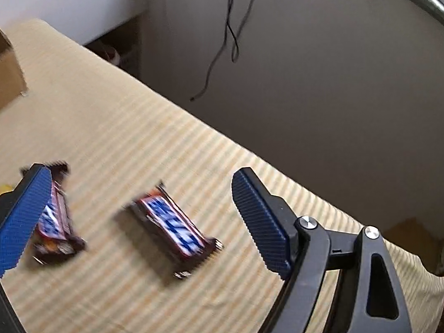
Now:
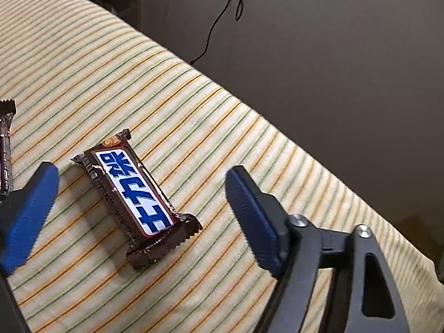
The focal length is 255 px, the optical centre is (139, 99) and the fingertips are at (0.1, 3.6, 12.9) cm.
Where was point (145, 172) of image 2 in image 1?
[179, 211]
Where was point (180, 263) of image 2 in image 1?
[209, 273]
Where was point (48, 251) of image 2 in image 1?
[110, 276]
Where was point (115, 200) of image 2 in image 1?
[161, 233]
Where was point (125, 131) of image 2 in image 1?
[160, 182]
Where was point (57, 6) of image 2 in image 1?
[82, 68]
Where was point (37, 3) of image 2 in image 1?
[62, 65]
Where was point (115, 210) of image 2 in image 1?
[161, 240]
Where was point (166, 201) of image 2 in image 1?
[196, 230]
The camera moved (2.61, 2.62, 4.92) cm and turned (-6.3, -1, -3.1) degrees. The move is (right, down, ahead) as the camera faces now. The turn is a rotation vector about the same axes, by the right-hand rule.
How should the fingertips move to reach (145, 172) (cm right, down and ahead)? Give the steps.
In image 1: (179, 211)
Lens distortion: too large to triangulate
Depth ≈ 13.2 cm
Right of the camera = (x - centre x) * depth / focal length = (145 - 139) * 13.2 / 255 = 0.3 cm
Down from the camera = (y - centre y) * depth / focal length = (172 - 99) * 13.2 / 255 = 3.8 cm
From the fingertips = (right, down, depth) - fingertips = (0.3, 3.8, 13.2) - (0.1, 3.6, 12.9) = (0.2, 0.2, 0.3) cm
Between the fingers? yes
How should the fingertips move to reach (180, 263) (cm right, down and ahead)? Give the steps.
In image 1: (209, 273)
Lens distortion: too large to triangulate
Depth ≈ 11.7 cm
Right of the camera ≈ 2.2 cm
Down from the camera ≈ 9.0 cm
From the fingertips = (right, down, depth) - fingertips = (2.2, 9.0, 11.7) - (0.1, 3.6, 12.9) = (2.1, 5.4, -1.2) cm
Between the fingers? no
